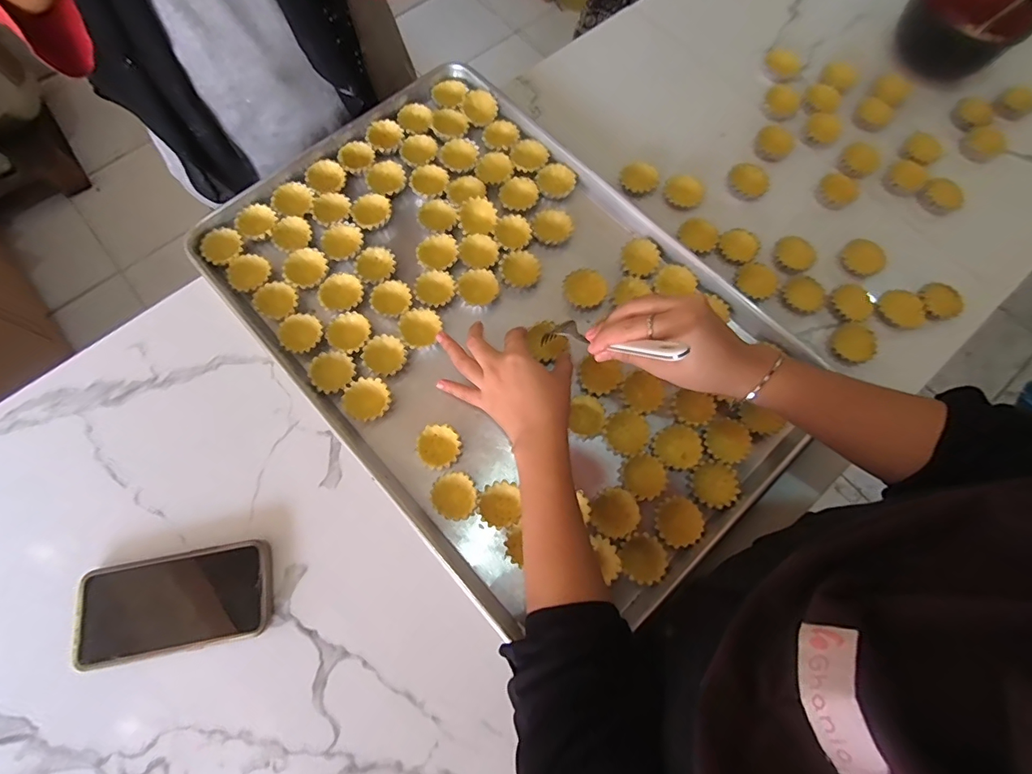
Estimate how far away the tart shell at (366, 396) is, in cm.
47.0
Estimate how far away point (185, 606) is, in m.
0.41
